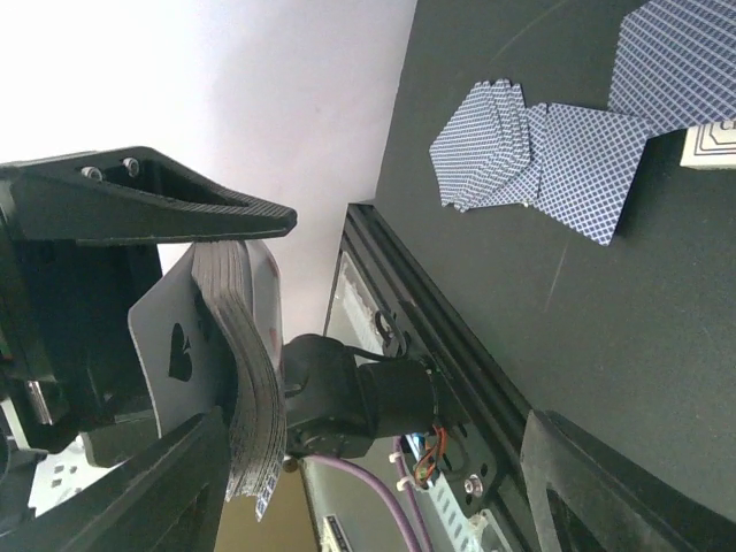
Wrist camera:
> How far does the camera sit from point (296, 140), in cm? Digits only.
55.2
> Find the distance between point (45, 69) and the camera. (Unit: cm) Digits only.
44.1
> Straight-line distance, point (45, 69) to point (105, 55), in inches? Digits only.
2.3
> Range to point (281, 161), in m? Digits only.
0.560
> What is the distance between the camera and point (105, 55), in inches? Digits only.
17.7
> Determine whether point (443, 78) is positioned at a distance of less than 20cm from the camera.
No
